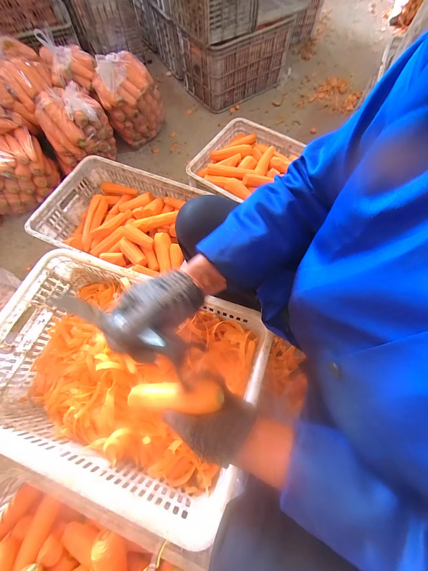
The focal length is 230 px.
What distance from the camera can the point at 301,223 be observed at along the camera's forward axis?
321 millimetres

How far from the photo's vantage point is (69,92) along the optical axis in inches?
36.88

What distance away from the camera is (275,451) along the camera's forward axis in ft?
0.894

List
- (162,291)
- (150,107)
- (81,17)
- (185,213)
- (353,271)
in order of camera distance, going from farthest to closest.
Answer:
(81,17)
(150,107)
(185,213)
(162,291)
(353,271)

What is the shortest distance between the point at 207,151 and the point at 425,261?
0.816 m

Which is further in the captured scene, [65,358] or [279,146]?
[279,146]

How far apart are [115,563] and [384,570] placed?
427mm

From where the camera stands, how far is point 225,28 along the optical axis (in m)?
1.079

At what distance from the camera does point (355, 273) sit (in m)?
0.215

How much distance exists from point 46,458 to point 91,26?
2609mm

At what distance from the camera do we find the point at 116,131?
1.182 meters

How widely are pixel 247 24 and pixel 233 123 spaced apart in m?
0.687

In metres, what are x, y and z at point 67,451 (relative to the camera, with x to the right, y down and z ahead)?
(-0.307, 0.350, 0.483)

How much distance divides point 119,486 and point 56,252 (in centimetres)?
54.4

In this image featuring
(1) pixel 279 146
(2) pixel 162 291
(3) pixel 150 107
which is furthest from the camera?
(3) pixel 150 107

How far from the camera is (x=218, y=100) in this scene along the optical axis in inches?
50.84

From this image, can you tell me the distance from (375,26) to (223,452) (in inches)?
112.66

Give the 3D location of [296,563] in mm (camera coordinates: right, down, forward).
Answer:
(96, 321, 265)

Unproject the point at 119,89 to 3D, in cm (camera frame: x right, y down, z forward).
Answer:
(-42.5, -87.8, 103.2)

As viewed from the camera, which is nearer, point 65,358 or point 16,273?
point 65,358

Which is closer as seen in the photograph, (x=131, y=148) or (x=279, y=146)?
(x=279, y=146)

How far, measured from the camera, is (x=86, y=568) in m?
0.438

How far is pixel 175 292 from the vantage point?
0.278 metres
